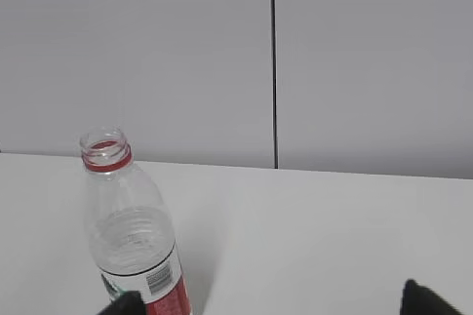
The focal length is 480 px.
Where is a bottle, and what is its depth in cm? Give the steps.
Location: (140, 249)
Edges: (93, 256), (174, 231)
Size in the image = sqrt((174 - 93)^2 + (256 - 231)^2) = 85 px
Physical size ≈ 6.1 cm
Distance = focal length * physical size / size in the image = 480 * 6.1 / 85 = 34.4 cm
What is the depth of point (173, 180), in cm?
64.5
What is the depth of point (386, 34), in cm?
54.7
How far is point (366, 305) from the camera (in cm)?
48.6
